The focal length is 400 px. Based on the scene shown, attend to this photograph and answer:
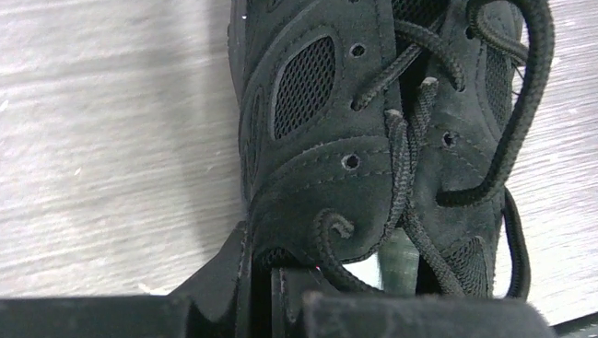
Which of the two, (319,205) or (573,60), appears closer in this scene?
(319,205)

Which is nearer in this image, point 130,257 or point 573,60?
point 130,257

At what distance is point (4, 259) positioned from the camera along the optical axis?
19.2cm

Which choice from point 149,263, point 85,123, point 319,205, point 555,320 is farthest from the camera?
point 555,320

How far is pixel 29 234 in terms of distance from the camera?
0.19 metres

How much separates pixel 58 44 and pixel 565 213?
1.102 ft

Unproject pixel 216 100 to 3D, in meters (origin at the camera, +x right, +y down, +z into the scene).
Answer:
(-0.044, -0.036, 0.212)

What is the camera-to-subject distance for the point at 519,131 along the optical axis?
98 mm

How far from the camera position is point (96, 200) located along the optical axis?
0.661ft

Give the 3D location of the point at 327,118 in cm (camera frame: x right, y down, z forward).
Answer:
(0.7, -1.3, 10.1)

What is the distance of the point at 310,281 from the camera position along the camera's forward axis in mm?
88

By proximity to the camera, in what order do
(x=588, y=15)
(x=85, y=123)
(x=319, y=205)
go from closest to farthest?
(x=319, y=205), (x=85, y=123), (x=588, y=15)

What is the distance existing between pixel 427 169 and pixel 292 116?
0.04 meters

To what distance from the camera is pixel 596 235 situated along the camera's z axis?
0.31 metres

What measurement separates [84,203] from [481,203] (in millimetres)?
186

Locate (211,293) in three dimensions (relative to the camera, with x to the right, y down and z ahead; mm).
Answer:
(-18, 25, 79)

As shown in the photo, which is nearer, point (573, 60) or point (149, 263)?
point (149, 263)

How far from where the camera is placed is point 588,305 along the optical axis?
316 mm

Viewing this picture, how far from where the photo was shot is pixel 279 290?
84 millimetres

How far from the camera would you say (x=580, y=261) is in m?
0.31

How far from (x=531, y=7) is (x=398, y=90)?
0.04 metres

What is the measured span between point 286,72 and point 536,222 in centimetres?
25.4
